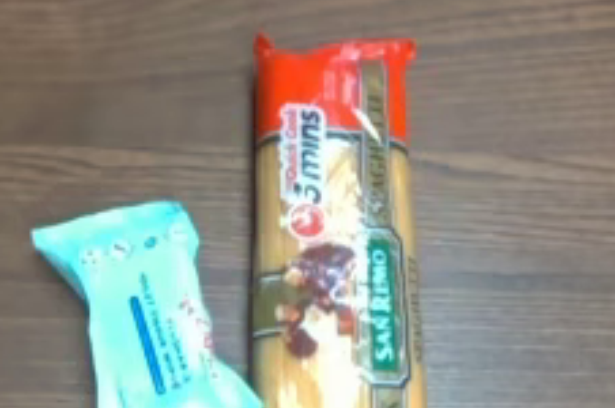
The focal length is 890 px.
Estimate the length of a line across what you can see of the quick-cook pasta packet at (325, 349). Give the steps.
Physical size: about 8.1 cm
Edges: (254, 350), (420, 348)
Size in the image = sqrt((420 - 254)^2 + (350 - 348)^2) = 166 px
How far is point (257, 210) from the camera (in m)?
0.456
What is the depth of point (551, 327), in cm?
47.3
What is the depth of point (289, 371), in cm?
41.4
